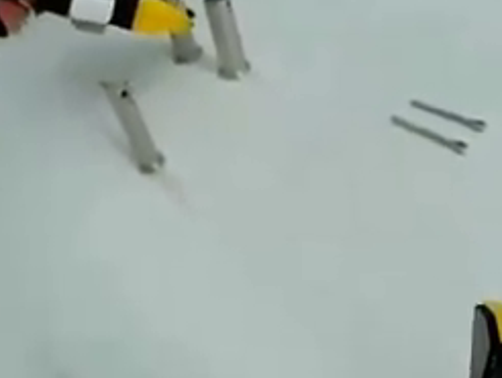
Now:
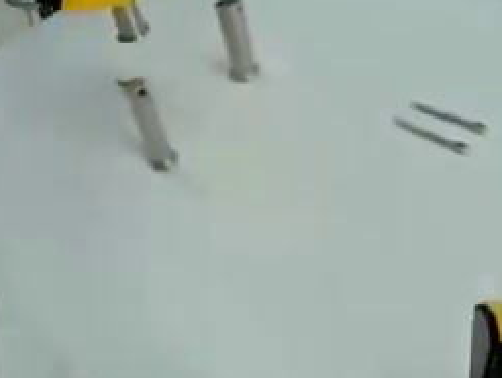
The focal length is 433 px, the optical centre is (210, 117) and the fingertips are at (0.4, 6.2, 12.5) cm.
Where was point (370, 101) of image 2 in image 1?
[366, 99]
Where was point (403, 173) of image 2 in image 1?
[400, 174]
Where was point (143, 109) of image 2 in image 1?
[127, 111]
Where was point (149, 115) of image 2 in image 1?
[134, 117]
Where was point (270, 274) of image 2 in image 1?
[261, 283]
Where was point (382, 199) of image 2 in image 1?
[378, 202]
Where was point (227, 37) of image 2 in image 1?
[215, 34]
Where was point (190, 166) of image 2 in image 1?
[179, 168]
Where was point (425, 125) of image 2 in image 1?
[424, 123]
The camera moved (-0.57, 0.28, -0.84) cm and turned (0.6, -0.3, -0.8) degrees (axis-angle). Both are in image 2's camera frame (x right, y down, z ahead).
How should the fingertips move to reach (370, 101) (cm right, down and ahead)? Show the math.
In image 1: (366, 99)
Lens distortion: small
With the camera's turn undone = (366, 99) rotated by (-0.6, 0.3, 0.8) degrees = (369, 106)
Shift in y = 106 - 101 = 5 px, too small to triangulate
Estimated depth ~ 28.5 cm
Right of the camera ~ 11.0 cm
Down from the camera ~ -1.1 cm
From the fingertips = (right, down, depth) - fingertips = (11.0, -1.1, 28.5) - (0.4, 6.2, 12.5) = (10.6, -7.3, 16.0) cm
Would the fingertips close on that exact spot? no
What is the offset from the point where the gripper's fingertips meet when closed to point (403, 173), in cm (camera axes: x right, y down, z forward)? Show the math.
In image 1: (400, 174)
Lens distortion: too large to triangulate
Estimated depth ~ 22.6 cm
Right of the camera ~ 10.9 cm
Down from the camera ~ 3.2 cm
From the fingertips = (right, down, depth) - fingertips = (10.9, 3.2, 22.6) - (0.4, 6.2, 12.5) = (10.5, -3.0, 10.1) cm
Would the fingertips close on that exact spot? no
